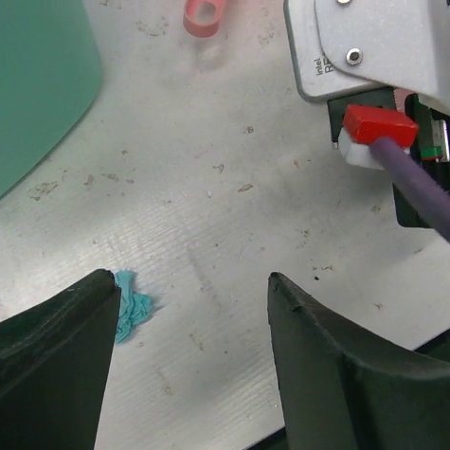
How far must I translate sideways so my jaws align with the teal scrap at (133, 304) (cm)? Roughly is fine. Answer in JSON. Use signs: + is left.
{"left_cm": 4}

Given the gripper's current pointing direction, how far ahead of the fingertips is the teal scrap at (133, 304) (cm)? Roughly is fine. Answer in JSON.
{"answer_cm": 5}

